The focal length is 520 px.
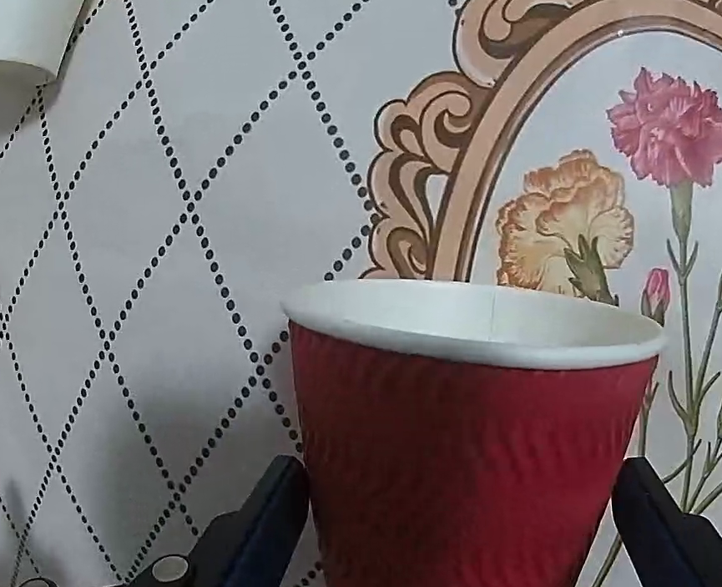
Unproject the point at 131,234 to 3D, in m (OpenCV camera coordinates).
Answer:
(-0.089, -0.023, 0.184)

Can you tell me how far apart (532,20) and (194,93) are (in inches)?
4.95

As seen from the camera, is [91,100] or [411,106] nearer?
[411,106]

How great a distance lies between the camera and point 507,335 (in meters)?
0.154

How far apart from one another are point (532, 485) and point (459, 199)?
105 mm

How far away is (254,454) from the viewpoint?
17.4 cm

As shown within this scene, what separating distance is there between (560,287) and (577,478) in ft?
0.290

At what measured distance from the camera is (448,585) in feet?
0.271

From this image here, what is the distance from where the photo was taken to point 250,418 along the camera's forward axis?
17.4 cm

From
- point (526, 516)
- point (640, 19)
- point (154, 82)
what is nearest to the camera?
point (526, 516)

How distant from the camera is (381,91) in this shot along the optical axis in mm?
167

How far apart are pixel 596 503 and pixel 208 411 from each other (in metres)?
0.136

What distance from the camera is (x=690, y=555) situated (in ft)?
0.200

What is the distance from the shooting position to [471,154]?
161mm

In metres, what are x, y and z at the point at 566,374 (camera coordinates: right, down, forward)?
(0.030, 0.012, 0.071)

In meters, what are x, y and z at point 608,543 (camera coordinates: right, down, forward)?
(0.084, 0.088, 0.151)

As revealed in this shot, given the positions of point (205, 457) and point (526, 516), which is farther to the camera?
point (205, 457)

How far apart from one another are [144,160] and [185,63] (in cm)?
4.0

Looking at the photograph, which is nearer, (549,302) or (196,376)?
(549,302)

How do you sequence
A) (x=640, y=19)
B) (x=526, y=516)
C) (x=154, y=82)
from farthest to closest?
(x=154, y=82), (x=640, y=19), (x=526, y=516)

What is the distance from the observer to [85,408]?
0.618 ft

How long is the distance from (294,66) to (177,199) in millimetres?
63

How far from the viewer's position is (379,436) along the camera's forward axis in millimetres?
81
